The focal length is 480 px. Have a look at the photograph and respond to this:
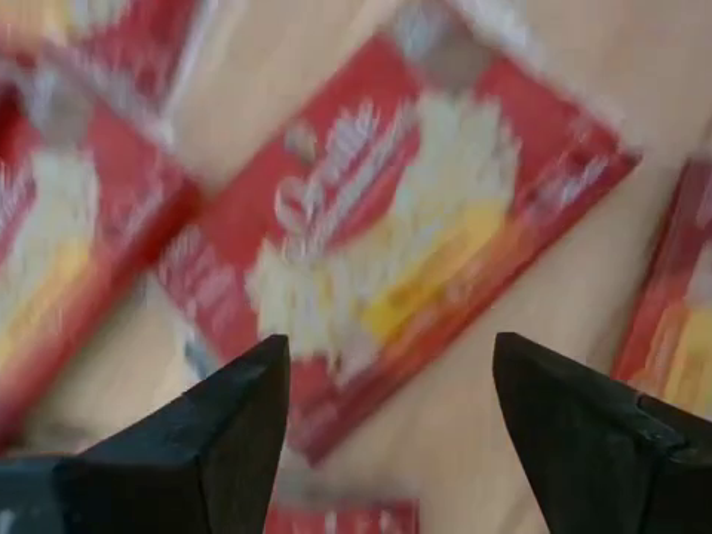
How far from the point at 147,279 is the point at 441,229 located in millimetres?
120

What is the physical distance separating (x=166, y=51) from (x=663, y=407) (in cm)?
21.4

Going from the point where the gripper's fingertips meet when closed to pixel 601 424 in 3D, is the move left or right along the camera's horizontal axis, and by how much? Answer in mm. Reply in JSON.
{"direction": "right", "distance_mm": 26}

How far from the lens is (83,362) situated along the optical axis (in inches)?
7.89

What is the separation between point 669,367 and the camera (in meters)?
0.16

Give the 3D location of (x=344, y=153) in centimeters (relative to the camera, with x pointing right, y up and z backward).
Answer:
(-0.4, 4.3, -18.1)

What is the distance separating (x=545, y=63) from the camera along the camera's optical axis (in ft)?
0.61

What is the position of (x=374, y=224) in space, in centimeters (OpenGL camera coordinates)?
(0.7, 1.5, -17.6)

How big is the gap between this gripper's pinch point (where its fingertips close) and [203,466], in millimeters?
59

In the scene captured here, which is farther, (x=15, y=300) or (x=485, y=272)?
(x=15, y=300)

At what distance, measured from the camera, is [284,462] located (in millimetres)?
183

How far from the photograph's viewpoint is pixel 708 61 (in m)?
0.18

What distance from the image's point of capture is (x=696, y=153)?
0.17m

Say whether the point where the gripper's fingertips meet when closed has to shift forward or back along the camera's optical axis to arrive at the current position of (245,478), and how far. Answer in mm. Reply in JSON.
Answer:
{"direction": "back", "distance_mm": 37}

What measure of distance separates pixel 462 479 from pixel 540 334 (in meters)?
0.06

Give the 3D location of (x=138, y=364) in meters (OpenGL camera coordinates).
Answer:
(-0.090, -0.040, -0.197)

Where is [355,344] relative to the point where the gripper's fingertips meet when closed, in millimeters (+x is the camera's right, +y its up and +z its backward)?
(-10, -8, -64)

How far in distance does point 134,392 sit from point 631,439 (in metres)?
0.19

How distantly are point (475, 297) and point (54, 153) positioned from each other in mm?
178

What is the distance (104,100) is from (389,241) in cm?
13.2

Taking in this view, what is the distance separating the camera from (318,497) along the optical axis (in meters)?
0.18

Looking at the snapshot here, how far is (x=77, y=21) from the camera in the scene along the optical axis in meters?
0.20

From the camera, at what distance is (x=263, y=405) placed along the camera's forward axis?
0.08 meters
